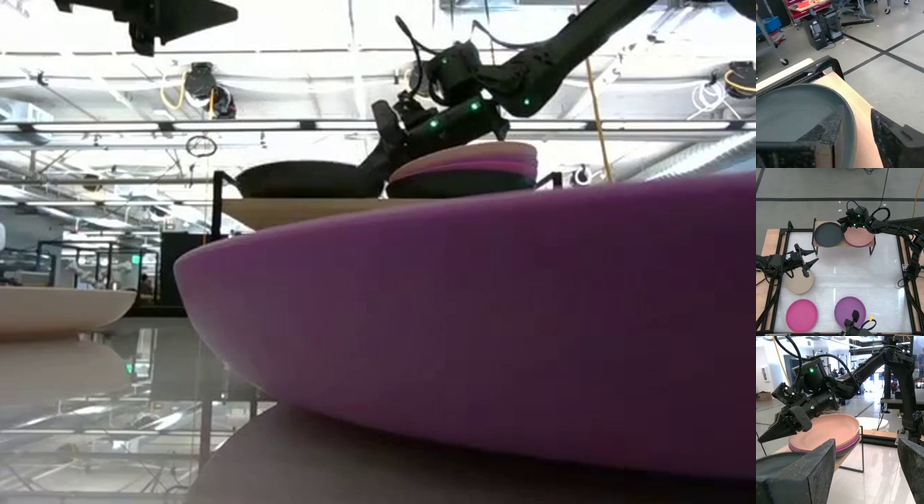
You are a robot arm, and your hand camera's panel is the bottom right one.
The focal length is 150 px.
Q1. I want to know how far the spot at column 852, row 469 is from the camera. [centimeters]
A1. Approximately 54.7 cm.

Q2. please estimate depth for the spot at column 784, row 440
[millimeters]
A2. Approximately 2681 mm.

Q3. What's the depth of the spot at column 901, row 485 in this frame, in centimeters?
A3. Looks like 45.1 cm.

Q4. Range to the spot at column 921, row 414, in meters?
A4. Around 0.600 m.

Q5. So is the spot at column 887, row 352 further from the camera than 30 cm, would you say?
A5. yep

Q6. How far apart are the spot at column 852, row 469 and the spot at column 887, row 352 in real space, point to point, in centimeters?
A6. That's roughly 41.2 cm.

